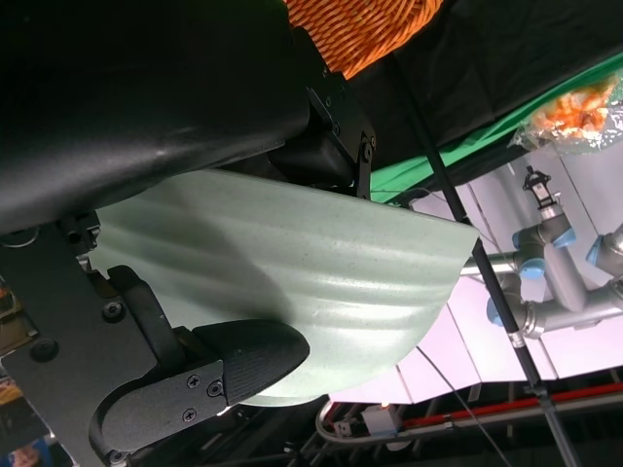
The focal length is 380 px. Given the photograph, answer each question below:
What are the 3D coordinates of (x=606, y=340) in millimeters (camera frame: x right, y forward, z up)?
(1242, 1615, -453)

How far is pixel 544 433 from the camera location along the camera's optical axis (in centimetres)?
362.3

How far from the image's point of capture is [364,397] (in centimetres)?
235.3

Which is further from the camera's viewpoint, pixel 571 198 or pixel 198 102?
pixel 571 198

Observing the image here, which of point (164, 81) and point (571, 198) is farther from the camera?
point (571, 198)

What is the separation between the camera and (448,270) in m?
0.124

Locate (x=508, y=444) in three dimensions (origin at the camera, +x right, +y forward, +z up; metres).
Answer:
(1.845, 3.644, -2.032)

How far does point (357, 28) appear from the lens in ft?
0.952

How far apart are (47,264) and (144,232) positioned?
0.155 feet

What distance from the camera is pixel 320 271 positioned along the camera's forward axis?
10.7cm

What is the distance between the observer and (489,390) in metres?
4.454

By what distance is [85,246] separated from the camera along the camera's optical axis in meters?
0.070

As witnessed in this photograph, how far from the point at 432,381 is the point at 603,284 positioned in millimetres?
964

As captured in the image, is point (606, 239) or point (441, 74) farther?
point (606, 239)

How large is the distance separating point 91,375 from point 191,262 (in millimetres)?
44

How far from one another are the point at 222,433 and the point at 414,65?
6.269 m

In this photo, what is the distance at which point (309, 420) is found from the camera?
5598mm

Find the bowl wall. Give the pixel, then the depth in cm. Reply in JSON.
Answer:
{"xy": [293, 268], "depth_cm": 10.7}
